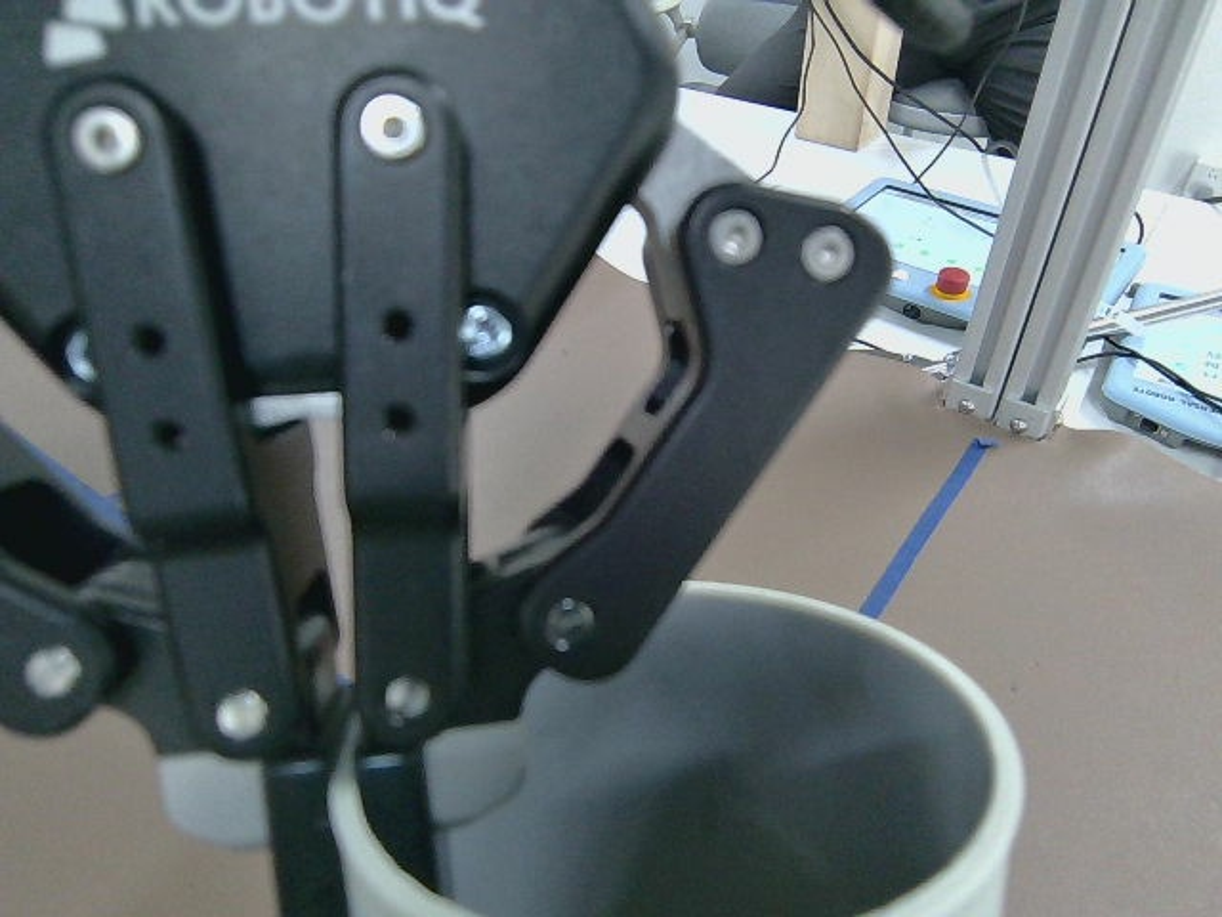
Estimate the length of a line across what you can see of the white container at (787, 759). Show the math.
True size: about 7.6 cm
Edge pixels: (430, 750), (1016, 750)
Size in pixels = 1016 - 430 = 586 px
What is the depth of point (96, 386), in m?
0.086
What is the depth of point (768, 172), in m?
1.121
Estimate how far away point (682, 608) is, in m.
0.156
